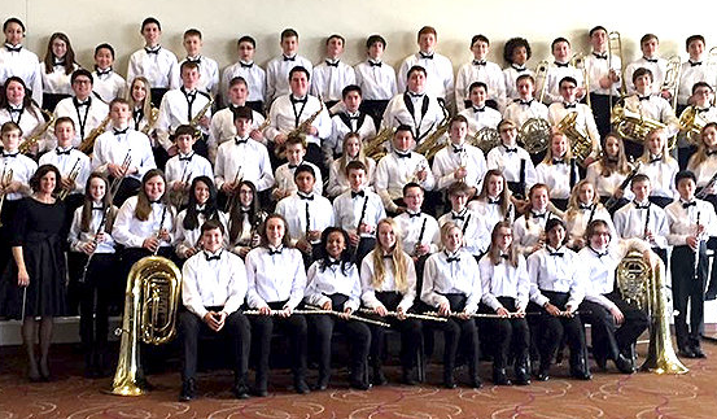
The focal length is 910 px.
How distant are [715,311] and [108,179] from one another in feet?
16.9

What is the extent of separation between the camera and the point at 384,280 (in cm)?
570

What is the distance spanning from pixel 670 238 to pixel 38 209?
4402 mm

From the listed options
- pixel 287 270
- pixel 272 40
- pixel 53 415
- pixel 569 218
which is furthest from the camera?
pixel 272 40

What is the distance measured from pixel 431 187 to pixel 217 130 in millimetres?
1720

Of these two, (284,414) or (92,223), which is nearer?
(284,414)

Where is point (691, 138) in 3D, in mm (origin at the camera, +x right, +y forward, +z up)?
(2781, 7602, 595)

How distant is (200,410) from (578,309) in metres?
2.56

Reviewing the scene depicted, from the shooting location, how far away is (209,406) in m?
4.86

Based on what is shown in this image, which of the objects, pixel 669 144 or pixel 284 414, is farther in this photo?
pixel 669 144

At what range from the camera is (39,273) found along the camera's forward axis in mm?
5705

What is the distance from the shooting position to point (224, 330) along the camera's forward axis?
5311 mm

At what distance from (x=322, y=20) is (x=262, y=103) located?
37.8 inches

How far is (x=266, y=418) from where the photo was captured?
4.60 m

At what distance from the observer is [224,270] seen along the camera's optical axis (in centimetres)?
544

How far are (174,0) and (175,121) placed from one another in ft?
4.20

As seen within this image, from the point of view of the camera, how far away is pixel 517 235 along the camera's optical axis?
21.1 feet

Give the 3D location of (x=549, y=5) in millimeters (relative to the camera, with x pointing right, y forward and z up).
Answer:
(1751, 8376, 1870)

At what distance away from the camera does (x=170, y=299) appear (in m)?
5.37

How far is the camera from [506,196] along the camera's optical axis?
6.56m

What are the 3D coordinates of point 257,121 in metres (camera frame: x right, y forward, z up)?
(-0.80, 7.21, 0.70)

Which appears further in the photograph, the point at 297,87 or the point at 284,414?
the point at 297,87

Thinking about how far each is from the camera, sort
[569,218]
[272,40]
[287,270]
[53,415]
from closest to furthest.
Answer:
[53,415] → [287,270] → [569,218] → [272,40]
